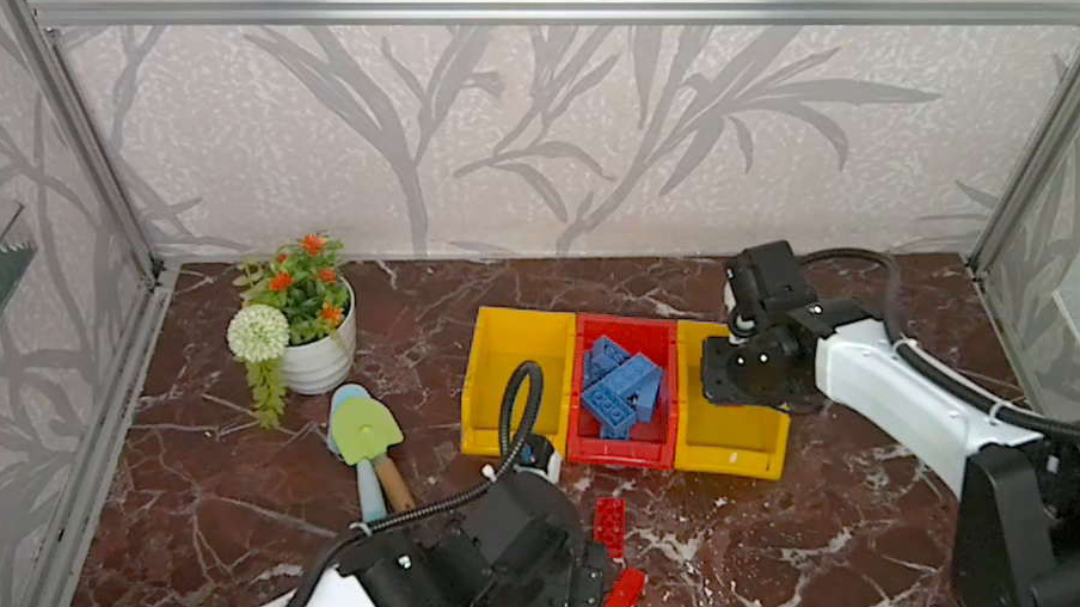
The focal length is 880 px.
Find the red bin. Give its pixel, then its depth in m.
(651, 447), 0.997 m
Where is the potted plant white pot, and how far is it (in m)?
(294, 327), 0.984 m
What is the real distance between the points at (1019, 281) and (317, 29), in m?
0.97
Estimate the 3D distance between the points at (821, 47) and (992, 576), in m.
0.70
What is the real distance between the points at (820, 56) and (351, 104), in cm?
56.3
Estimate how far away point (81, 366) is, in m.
1.13
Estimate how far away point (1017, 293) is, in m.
1.21
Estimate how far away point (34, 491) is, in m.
1.01
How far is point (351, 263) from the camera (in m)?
1.24
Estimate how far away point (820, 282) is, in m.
1.22
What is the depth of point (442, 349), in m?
1.14
